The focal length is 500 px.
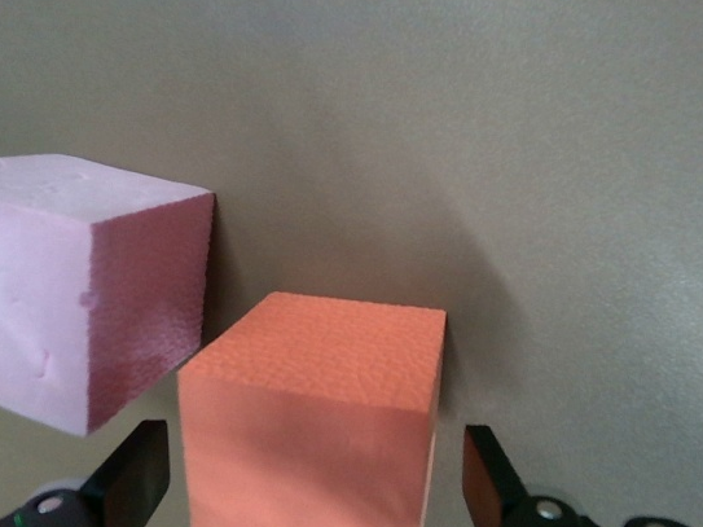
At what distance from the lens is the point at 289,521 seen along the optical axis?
118 mm

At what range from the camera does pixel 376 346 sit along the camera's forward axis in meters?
0.135

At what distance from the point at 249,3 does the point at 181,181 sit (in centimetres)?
6.1

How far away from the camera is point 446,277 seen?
0.156m

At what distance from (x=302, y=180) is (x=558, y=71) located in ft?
0.261

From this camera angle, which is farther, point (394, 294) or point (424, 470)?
point (394, 294)

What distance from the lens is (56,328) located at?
0.122 metres

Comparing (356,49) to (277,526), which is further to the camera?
(356,49)

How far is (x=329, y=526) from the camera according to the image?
0.378ft

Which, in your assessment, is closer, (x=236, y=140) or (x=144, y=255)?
(x=144, y=255)

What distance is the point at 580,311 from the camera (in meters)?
0.149

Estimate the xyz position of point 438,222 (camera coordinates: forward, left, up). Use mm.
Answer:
(152, -26, 13)

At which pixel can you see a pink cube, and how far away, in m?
(60, 295), 0.119 m

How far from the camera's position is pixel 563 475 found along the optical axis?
16.3cm

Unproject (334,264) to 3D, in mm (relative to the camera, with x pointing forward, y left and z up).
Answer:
(164, 5, 0)

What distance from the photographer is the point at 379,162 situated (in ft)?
0.498

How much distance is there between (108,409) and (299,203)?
81 mm

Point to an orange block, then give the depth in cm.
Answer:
(313, 443), 11.1 cm

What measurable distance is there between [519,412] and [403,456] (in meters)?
0.069
